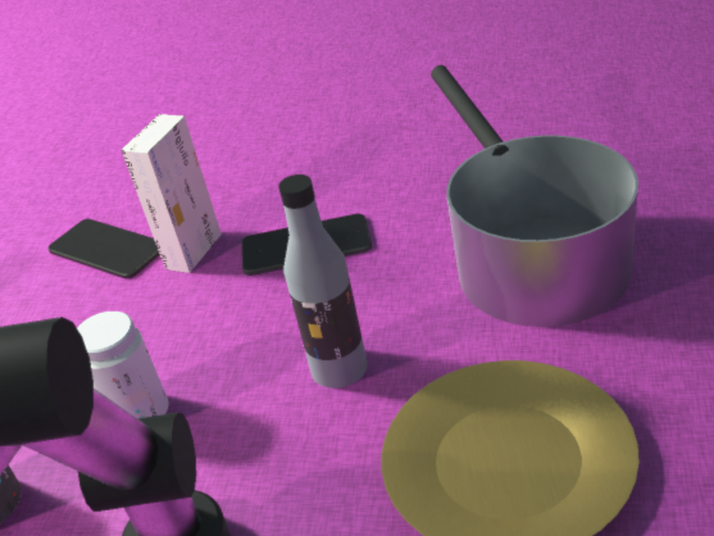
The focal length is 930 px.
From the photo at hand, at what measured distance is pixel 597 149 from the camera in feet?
3.348

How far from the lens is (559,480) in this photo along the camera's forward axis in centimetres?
80.8

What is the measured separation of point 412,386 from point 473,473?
13.2 cm

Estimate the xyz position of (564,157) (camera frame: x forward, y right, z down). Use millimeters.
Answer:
(1055, 238, -127)

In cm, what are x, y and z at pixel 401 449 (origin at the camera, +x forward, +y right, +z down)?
(85.4, 4.2, 16.8)

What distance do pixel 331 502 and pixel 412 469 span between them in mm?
79

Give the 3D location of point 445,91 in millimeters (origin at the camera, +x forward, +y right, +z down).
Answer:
(1136, 109, -216)

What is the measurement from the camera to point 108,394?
35.56 inches

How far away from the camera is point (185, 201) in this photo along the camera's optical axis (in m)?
1.119

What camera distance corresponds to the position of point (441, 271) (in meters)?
1.071

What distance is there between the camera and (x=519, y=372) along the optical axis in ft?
2.967

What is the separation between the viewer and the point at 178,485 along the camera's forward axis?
714 mm

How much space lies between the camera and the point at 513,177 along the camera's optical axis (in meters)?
1.079

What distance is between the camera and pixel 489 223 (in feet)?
3.610

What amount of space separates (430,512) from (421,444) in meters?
0.080
